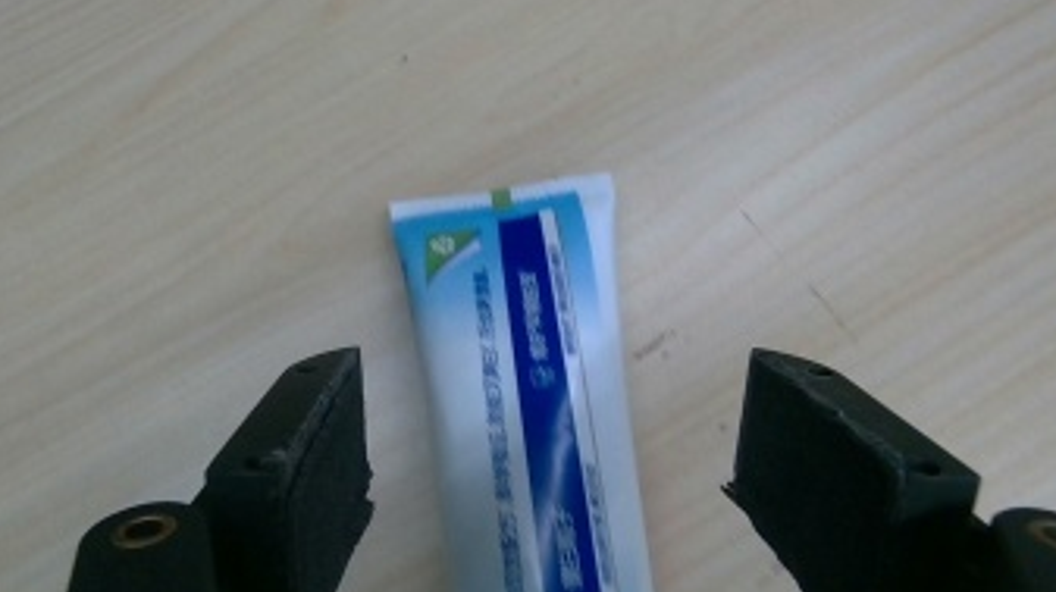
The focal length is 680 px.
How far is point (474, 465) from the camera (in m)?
0.143
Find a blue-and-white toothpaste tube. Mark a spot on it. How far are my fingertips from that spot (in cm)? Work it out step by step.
Where the fingertips would meet: at (553, 396), depth: about 11.4 cm
Blue-and-white toothpaste tube: at (506, 252), depth: about 15.8 cm
Ahead = object depth - fingertip depth = 15.8 - 11.4 = 4.4 cm
Right of the fingertips: about -0.7 cm
Down from the fingertips: about -3.0 cm
Straight-line distance = sqrt(ahead^2 + right^2 + down^2) = sqrt(4.4^2 + (-0.7)^2 + (-3.0)^2) = 5.4 cm
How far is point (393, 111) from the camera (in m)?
0.197
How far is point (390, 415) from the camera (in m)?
0.171
